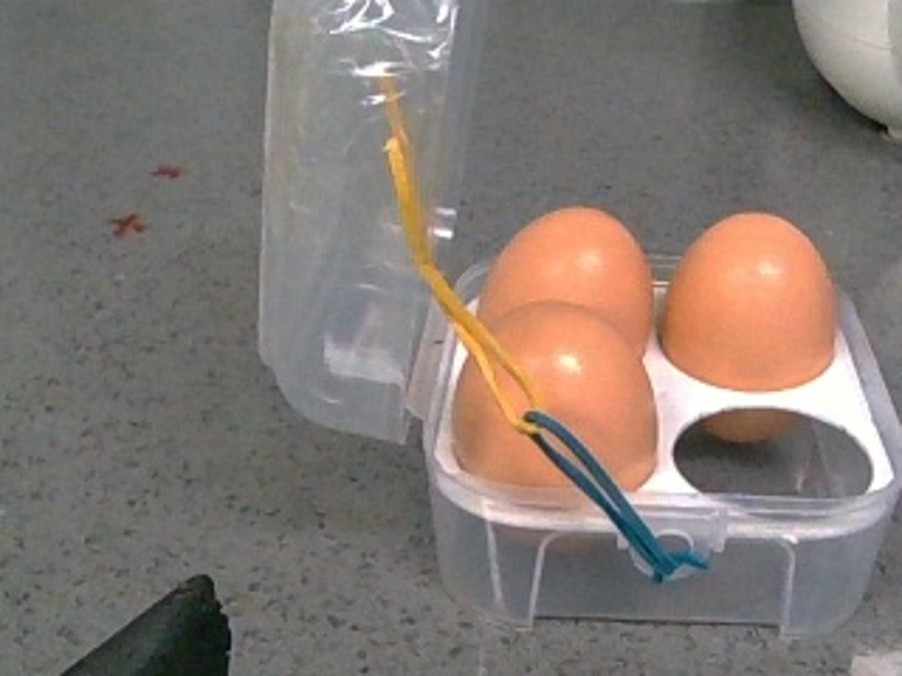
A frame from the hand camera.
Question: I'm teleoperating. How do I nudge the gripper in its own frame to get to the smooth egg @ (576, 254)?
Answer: Left: 1.0 cm, down: 3.2 cm, forward: 15.7 cm

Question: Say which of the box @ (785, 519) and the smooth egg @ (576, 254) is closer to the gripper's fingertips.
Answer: Nearer: the box

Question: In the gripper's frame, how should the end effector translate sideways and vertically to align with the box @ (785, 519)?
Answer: Right: 3.0 cm, down: 6.1 cm

